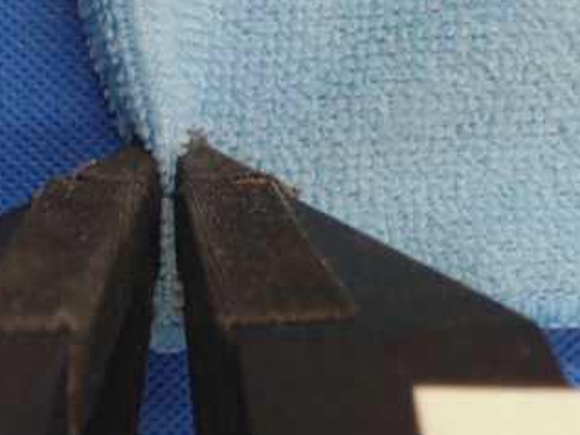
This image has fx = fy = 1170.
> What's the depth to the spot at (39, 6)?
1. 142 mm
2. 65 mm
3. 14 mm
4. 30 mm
1
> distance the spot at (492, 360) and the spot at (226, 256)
27 mm
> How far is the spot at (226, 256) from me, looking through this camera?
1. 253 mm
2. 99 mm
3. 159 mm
2
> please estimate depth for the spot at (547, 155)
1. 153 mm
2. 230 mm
1
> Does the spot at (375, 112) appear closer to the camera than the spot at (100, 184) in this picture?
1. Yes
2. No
2
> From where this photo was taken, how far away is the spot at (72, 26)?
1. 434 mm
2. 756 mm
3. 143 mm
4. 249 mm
3
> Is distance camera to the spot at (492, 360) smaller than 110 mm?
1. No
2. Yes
2
